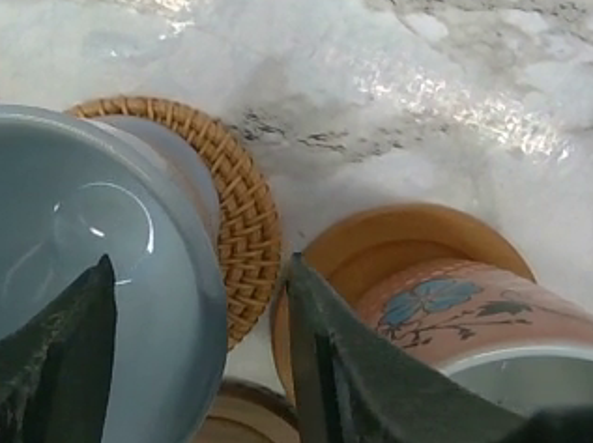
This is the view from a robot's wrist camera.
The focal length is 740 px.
Under 9 inches from the camera, pixel column 51, row 339?
Yes
Is the wooden coaster near column 376, row 242 at less than 14 inches from the camera?
Yes
Find the distance between pixel column 208, row 15 and the camera. Use inches. Answer in a sentence.
In this image, the depth of pixel column 208, row 15 is roughly 9.0 inches.
